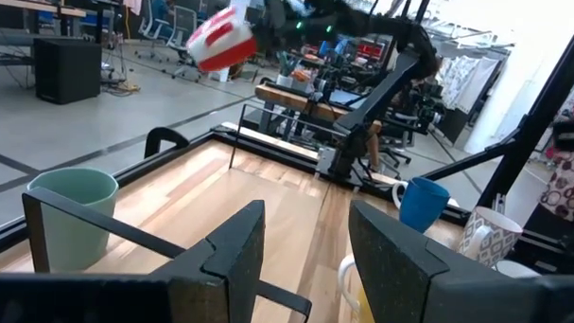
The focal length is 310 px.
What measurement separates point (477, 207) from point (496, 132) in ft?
13.661

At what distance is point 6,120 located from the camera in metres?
2.444

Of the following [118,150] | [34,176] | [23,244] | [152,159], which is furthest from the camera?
[118,150]

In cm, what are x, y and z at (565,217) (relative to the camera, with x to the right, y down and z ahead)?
(202.9, 40.8, 223.9)

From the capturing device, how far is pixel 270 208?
0.547m

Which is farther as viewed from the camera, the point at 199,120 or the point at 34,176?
the point at 199,120

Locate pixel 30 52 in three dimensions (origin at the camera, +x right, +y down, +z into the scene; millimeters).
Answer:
(-2915, -1237, 3402)

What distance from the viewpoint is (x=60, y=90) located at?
2973 millimetres

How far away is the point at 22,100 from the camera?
113.09 inches

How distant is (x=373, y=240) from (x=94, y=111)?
365.8cm

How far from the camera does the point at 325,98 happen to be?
195.1 cm

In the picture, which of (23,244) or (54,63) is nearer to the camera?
(23,244)

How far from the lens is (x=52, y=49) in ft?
9.324

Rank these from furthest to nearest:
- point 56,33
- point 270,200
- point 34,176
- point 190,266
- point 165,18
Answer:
point 165,18
point 56,33
point 34,176
point 270,200
point 190,266

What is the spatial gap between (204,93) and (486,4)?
161.68 inches

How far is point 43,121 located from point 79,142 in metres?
0.499

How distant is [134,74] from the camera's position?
466.6 cm

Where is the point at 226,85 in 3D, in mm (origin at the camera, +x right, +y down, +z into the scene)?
(-1084, -1353, 5461)

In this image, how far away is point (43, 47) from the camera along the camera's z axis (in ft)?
9.359

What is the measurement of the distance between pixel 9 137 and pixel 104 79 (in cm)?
182.6

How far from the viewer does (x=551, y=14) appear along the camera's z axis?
11.800 ft

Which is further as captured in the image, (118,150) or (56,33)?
(56,33)

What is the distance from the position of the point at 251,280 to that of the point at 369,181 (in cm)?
77.5
